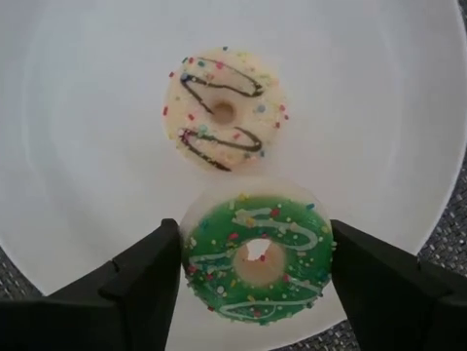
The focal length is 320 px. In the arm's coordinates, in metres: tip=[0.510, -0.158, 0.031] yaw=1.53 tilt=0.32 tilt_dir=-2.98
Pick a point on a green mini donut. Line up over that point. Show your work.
Green mini donut: pixel (258, 288)
Going straight down, the gripper lands at: (256, 232)
Gap right in the image ≈ 0.001 m
Gap up in the image ≈ -0.013 m
Image right, in the arm's axes = (cos(yaw), sin(yaw)) = (cos(1.53), sin(1.53)) = (0.041, 0.999)
Image up, in the arm's axes = (-sin(yaw), cos(yaw)) = (-0.999, 0.041)
Move = gap right × image right + gap up × image up = 0.001 × (0.041, 0.999) + (-0.013) × (-0.999, 0.041) = (0.013, 0.000) m
Target = tip + move = (0.510, -0.158) + (0.013, 0.000) = (0.523, -0.158) m
Length of the move = √(0.013² + 0.000²) = 0.013 m
Lined up already (within 0.02 m)? 0.013 < 0.02, so yes
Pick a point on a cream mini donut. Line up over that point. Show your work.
Cream mini donut: pixel (224, 111)
Going straight down, the gripper lands at: (256, 232)
Gap right in the image ≈ -0.012 m
Gap up in the image ≈ 0.043 m
Image right, in the arm's axes = (cos(yaw), sin(yaw)) = (cos(1.53), sin(1.53)) = (0.041, 0.999)
Image up, in the arm's axes = (-sin(yaw), cos(yaw)) = (-0.999, 0.041)
Move = gap right × image right + gap up × image up = -0.012 × (0.041, 0.999) + 0.043 × (-0.999, 0.041) = (-0.043, -0.010) m
Target = tip + move = (0.510, -0.158) + (-0.043, -0.010) = (0.467, -0.168) m
Length of the move = √((-0.043)² + (-0.010)²) = 0.044 m
Lined up already (within 0.02 m)? 0.044 ≥ 0.02, so no
